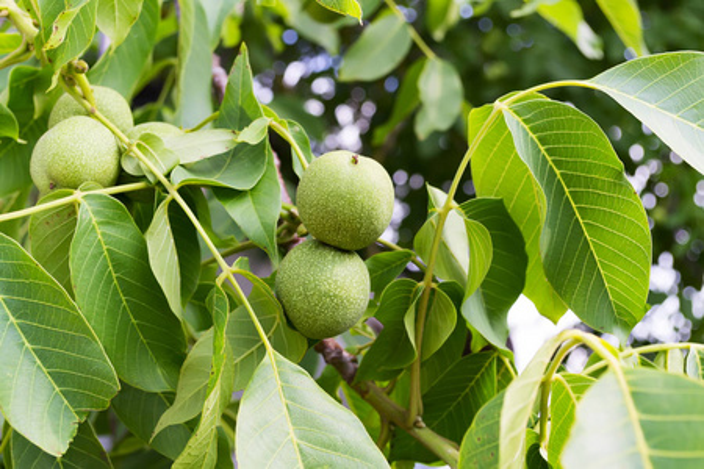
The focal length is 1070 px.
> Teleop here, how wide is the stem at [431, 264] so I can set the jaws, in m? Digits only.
0.003
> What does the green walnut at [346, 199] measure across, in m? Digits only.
0.043
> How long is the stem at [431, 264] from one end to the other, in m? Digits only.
0.148
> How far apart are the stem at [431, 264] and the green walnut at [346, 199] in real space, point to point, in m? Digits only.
0.049
